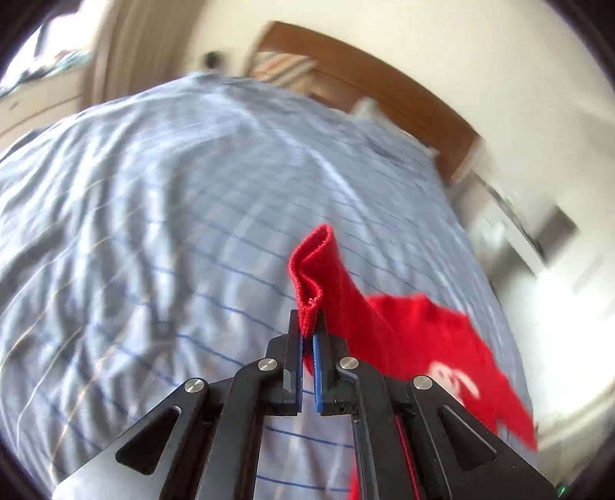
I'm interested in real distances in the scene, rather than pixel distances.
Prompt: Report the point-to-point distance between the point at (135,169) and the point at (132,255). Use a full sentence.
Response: The distance from the point at (135,169) to the point at (132,255) is 0.18 m.

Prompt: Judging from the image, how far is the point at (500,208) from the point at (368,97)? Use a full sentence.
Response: A straight line from the point at (500,208) to the point at (368,97) would be 1.21 m long.

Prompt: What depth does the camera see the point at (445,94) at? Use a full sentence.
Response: The estimated depth of the point at (445,94) from the camera is 1.20 m.

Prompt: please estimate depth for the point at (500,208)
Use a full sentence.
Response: Along the camera's viewing axis, the point at (500,208) is 1.26 m out.

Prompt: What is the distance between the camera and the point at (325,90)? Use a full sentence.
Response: In this image, the depth of the point at (325,90) is roughly 1.31 m.

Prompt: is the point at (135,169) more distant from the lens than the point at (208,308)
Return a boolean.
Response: True

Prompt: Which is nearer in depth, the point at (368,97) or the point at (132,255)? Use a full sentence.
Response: In the depth comparison of the point at (368,97) and the point at (132,255), the closer one is the point at (132,255).

